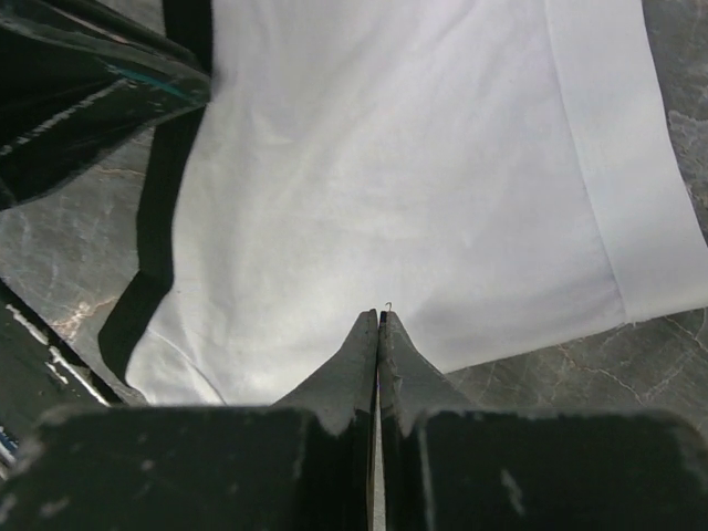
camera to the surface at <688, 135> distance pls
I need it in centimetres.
It's roughly 16.0 cm from the lens.
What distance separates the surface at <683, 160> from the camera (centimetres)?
Roughly 16.1 cm.
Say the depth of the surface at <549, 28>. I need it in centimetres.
Depth: 17.0 cm.
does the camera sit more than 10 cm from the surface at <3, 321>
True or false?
true
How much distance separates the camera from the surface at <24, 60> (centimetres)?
It's 14.0 cm away.
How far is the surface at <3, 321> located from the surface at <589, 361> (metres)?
About 0.280 m.
